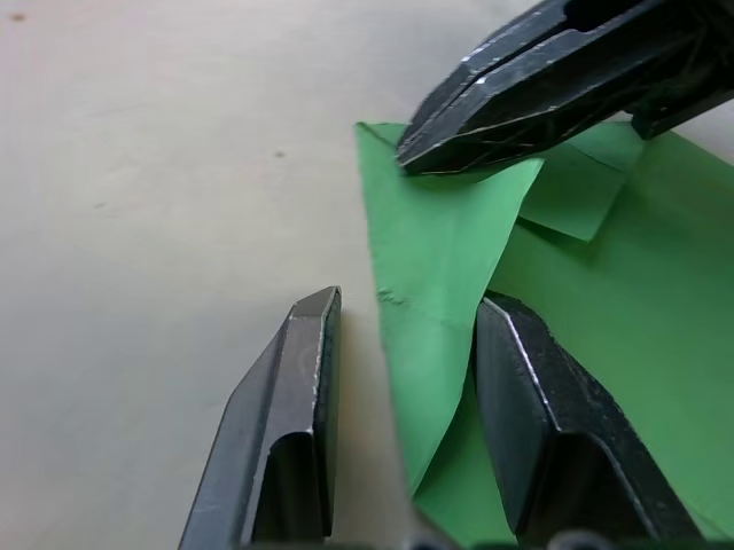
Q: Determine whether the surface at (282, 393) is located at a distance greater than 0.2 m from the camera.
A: no
